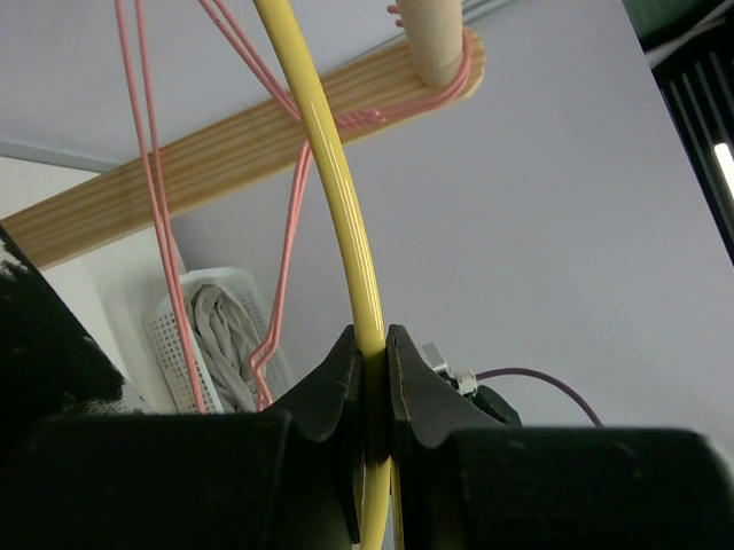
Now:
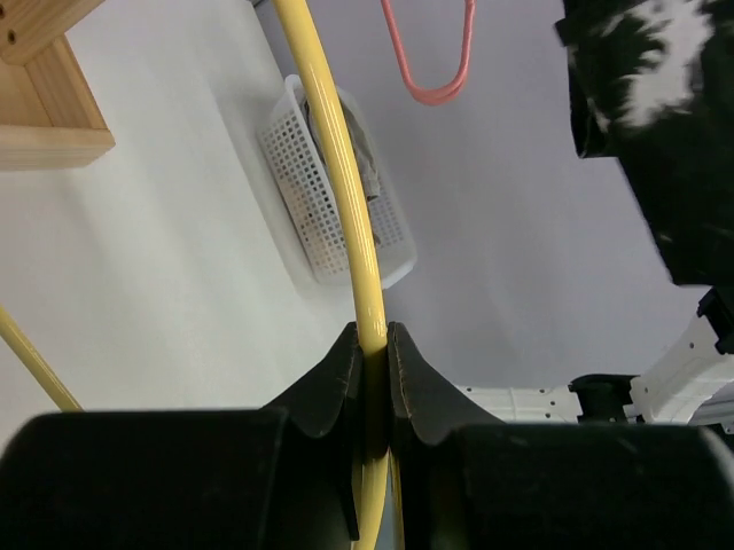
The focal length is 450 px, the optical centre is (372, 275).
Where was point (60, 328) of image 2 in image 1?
out of view
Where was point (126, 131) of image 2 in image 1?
out of view
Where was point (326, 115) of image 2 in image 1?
moved
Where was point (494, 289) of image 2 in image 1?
hidden
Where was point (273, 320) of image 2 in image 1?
hidden
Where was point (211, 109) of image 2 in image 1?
[94, 312]
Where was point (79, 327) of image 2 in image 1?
out of view
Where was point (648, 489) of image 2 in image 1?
on the gripper
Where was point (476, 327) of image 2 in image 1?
hidden
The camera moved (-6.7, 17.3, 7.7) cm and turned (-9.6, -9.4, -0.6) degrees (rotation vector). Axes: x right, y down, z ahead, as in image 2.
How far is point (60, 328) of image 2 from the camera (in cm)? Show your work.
In image 1: out of view, so can't triangulate
Depth by eye ≈ 36.9 cm
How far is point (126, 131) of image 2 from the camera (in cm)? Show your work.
In image 1: out of view, so can't triangulate
Depth by eye ≈ 49.2 cm
